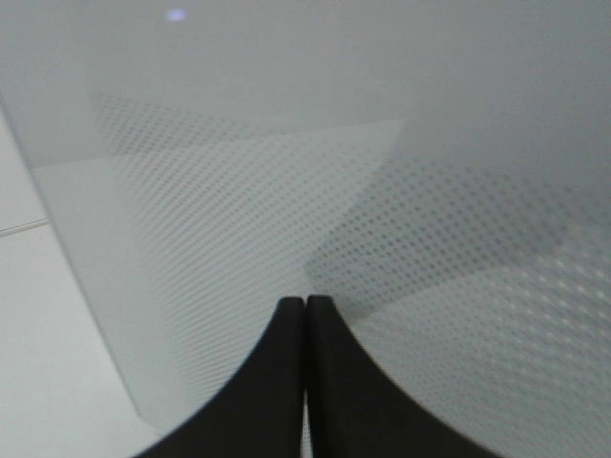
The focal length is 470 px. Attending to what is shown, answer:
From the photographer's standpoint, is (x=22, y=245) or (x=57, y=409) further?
(x=22, y=245)

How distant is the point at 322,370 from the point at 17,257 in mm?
385

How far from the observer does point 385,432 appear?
6.4 cm

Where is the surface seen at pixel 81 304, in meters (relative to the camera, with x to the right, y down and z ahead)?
(-0.160, 0.069, 0.342)

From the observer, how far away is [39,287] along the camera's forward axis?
35.9 cm

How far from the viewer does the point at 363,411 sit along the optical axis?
0.070 meters

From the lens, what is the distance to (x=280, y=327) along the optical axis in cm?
9.8

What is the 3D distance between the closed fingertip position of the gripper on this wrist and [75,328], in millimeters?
261

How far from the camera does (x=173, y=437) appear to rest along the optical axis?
0.064 meters

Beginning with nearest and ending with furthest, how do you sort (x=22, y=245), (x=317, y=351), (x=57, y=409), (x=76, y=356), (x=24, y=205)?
(x=317, y=351), (x=57, y=409), (x=76, y=356), (x=22, y=245), (x=24, y=205)

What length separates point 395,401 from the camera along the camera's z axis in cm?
7.4

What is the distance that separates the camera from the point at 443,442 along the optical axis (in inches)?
2.43

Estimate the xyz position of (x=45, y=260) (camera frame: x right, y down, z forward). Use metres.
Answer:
(-0.208, 0.042, 0.383)

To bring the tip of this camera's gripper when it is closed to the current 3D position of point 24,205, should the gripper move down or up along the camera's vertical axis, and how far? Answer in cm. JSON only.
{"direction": "up", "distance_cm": 3.4}

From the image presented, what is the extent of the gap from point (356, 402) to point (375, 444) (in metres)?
0.012

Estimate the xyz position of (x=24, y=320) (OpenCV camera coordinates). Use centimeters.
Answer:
(-19.6, 7.8, 33.4)

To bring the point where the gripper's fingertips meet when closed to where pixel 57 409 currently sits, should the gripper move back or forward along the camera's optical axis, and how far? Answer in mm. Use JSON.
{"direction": "forward", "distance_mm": 157}

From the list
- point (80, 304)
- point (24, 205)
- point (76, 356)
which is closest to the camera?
point (76, 356)

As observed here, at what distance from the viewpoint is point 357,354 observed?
8.8cm

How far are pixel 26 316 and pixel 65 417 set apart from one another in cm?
9.7

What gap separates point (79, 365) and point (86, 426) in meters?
0.044

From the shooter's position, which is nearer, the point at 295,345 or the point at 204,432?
the point at 204,432

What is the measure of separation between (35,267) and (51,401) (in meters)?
0.131

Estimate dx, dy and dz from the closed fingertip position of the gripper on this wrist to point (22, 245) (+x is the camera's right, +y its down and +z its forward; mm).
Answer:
(-236, 0, 278)

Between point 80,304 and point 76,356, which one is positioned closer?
point 76,356

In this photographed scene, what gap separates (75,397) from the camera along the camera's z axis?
284 millimetres
